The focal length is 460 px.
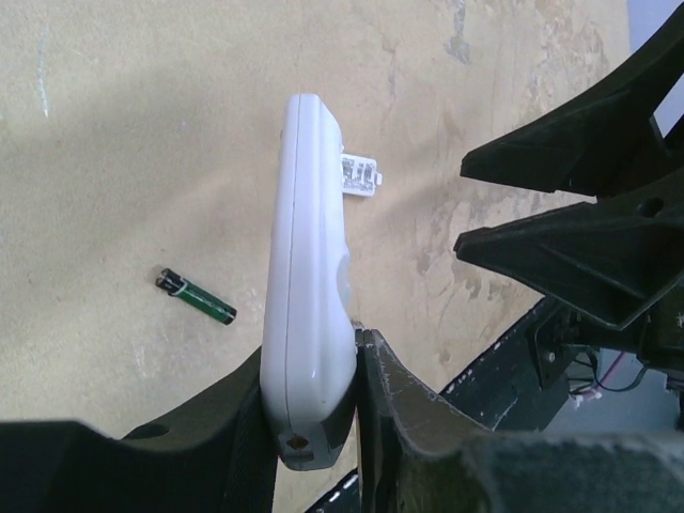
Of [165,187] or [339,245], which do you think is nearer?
[339,245]

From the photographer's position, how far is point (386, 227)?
0.315m

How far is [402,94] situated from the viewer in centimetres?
31.8

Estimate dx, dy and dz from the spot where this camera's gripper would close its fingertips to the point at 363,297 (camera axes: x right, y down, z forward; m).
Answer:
(0.019, 0.002, 0.157)

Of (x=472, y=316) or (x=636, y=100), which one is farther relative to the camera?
(x=472, y=316)

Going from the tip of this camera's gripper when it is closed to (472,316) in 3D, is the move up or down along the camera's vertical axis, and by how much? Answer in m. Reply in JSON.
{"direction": "down", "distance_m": 0.025}

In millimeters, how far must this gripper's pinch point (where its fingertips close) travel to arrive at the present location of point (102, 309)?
119

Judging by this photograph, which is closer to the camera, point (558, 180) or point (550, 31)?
point (558, 180)

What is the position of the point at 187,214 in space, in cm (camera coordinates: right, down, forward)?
(-7.6, -2.1, 22.9)

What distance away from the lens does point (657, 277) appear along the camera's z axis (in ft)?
0.598

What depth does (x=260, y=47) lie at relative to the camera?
248 millimetres

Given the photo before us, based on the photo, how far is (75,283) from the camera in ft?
0.654

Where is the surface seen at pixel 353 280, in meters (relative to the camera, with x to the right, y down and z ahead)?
(0.007, 0.016, 0.299)

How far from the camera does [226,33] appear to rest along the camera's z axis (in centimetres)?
23.6

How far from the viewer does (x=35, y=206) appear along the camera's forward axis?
18.9cm

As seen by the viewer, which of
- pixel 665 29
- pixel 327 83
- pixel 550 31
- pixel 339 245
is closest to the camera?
pixel 339 245

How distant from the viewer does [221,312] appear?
0.234m

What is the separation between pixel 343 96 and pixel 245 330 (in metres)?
0.153

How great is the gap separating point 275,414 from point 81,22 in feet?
0.628

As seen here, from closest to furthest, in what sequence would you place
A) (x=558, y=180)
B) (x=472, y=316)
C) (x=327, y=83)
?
1. (x=558, y=180)
2. (x=327, y=83)
3. (x=472, y=316)

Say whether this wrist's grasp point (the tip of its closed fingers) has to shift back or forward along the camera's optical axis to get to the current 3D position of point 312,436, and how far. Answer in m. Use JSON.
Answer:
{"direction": "back", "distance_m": 0.046}

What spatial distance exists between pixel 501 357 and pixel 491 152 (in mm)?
235

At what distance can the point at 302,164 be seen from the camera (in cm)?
14.3

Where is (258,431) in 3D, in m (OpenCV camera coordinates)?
(-0.016, 0.033, 0.088)

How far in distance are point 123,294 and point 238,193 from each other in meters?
0.076

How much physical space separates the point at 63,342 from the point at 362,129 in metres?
0.204

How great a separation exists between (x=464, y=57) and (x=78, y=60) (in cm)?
27.3
